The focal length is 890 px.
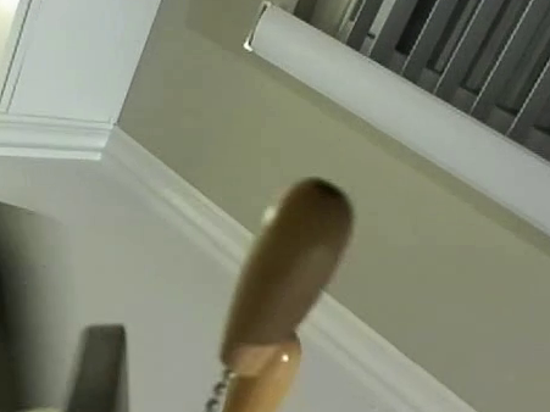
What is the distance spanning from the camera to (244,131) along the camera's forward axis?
1.842 meters

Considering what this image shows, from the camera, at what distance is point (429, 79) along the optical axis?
1.631 meters

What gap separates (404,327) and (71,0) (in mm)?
899

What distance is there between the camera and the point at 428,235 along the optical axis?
1589mm

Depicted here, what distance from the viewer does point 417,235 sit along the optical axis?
1.603 metres

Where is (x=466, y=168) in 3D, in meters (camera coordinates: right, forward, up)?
(0.312, 1.509, 0.059)

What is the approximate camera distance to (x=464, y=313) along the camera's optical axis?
1548mm

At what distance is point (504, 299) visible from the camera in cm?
150.3

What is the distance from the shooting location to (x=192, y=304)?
5.180 feet

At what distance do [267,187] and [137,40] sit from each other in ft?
1.429

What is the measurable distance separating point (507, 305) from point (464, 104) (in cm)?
35.7

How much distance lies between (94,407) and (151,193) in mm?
1811

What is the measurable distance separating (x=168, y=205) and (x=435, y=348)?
64.2 cm

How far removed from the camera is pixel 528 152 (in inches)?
57.69

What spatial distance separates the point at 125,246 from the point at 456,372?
0.641m

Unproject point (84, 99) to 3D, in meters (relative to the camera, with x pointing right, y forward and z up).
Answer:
(-0.406, 1.899, 0.226)

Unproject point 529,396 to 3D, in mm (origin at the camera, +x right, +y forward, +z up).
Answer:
(415, 1478, -314)

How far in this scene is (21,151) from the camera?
1.835 meters
